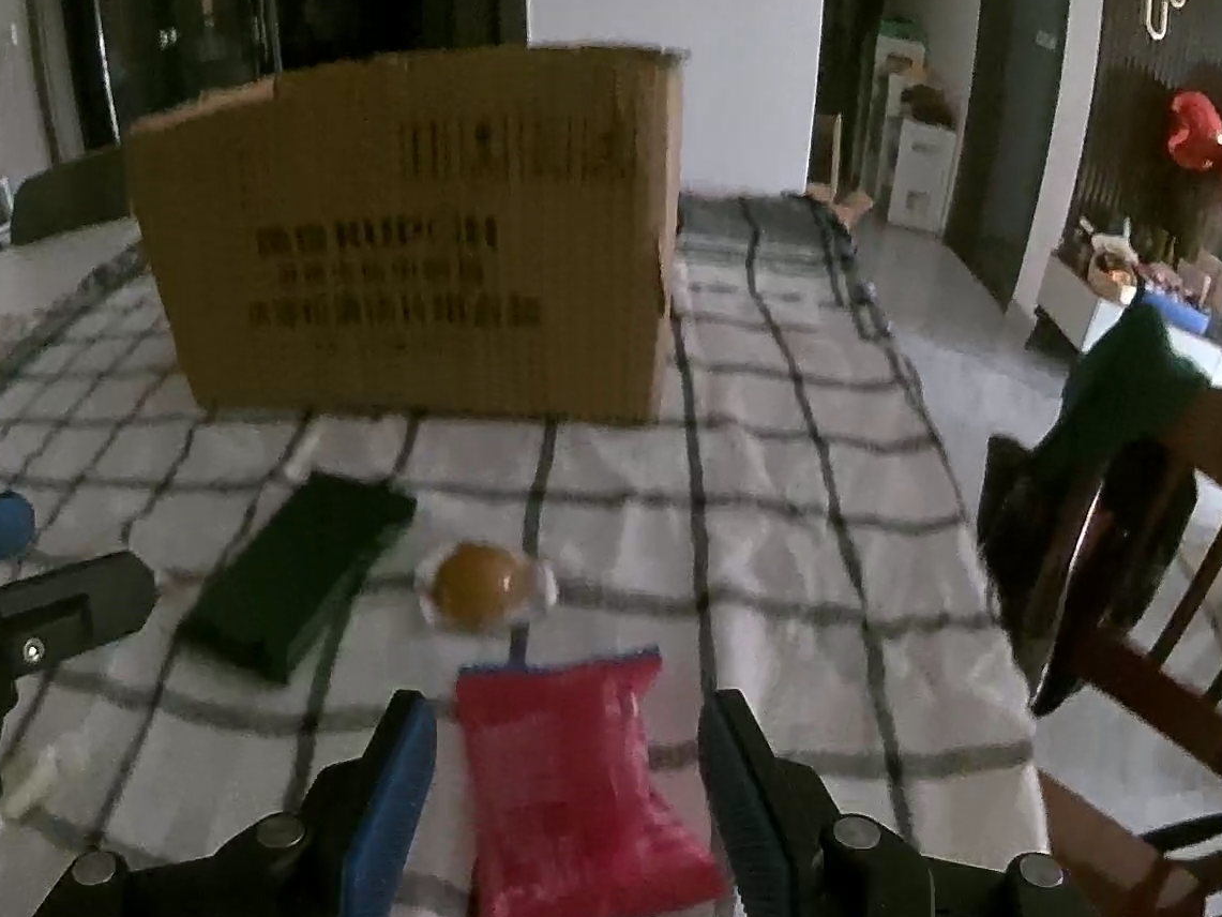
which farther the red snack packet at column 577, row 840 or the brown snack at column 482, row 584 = The brown snack
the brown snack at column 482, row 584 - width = 1.2 in
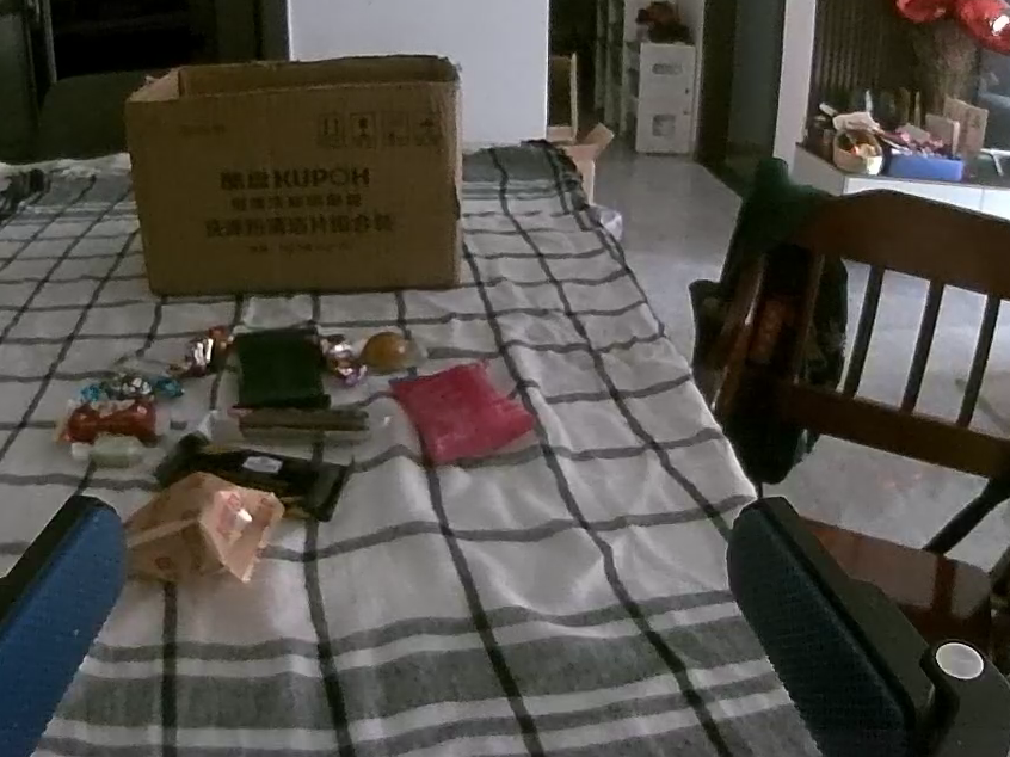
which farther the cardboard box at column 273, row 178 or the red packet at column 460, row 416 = The cardboard box
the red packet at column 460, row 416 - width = 1.7 in
